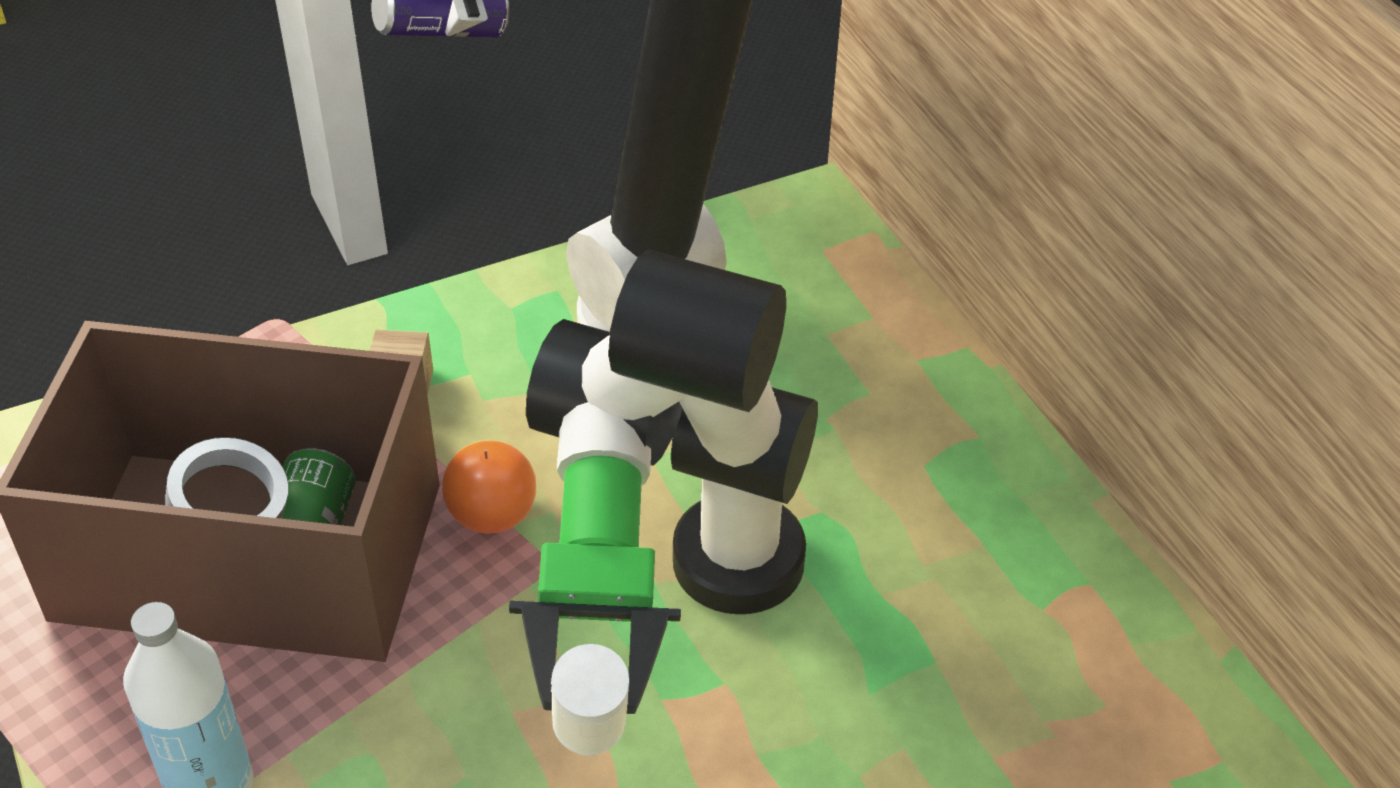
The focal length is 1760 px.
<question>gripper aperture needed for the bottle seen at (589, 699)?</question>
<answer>Approx. 1.9 inches.</answer>
